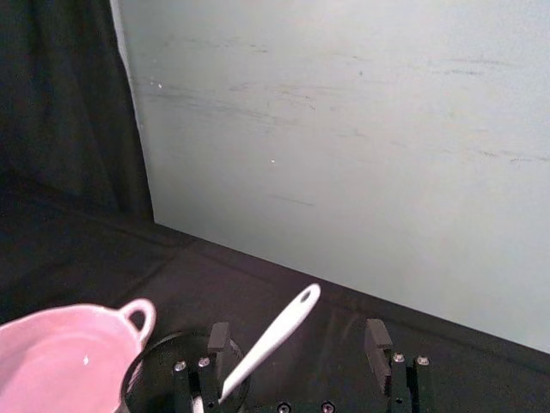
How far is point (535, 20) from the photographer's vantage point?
0.500 m

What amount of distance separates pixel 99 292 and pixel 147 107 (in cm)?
60.2

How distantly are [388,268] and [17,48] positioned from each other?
0.968 m

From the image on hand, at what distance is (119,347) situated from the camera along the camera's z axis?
0.335m

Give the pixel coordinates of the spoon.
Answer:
[272, 338]

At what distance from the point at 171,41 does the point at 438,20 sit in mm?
573

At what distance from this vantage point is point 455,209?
668mm

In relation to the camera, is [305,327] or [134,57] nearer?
[305,327]

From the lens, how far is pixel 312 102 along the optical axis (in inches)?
27.76

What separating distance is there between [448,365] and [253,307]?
23.4 centimetres

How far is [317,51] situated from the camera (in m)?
0.656

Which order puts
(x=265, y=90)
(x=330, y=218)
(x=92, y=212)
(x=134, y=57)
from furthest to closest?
1. (x=134, y=57)
2. (x=330, y=218)
3. (x=265, y=90)
4. (x=92, y=212)

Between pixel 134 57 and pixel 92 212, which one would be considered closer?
pixel 92 212

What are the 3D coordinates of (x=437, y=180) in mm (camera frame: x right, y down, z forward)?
(320, -53, 660)

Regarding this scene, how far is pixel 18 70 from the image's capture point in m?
0.755

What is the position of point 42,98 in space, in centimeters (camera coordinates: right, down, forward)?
(-55.6, -26.1, 80.4)

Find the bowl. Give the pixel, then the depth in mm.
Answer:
(60,352), 340 mm

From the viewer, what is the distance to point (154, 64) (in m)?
0.842

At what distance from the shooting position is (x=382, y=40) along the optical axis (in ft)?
1.966
